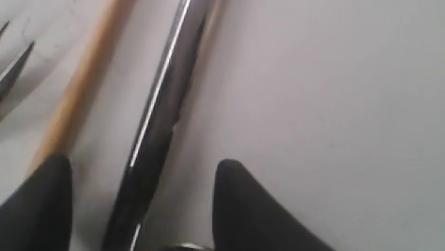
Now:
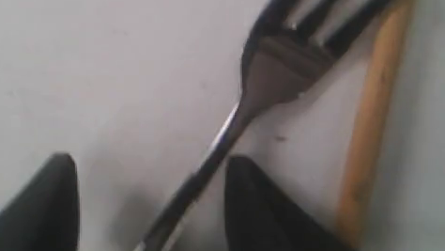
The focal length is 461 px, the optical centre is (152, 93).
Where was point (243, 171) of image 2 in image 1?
on the gripper
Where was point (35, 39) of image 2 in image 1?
out of view
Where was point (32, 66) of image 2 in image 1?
out of view
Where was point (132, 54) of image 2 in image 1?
out of view
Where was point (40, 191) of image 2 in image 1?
on the gripper
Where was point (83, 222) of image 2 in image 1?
on the gripper
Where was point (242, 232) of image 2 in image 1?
on the gripper
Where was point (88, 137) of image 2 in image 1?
out of view
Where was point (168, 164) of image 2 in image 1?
out of view
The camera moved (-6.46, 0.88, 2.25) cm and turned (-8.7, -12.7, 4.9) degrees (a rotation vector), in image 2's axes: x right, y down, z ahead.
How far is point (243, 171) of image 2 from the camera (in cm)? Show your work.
Same point in image 1: it moves with the camera, so can't triangulate
Estimated depth ≈ 11.3 cm
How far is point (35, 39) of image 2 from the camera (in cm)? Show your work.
Same point in image 1: out of view, so can't triangulate
Estimated depth ≈ 14.0 cm
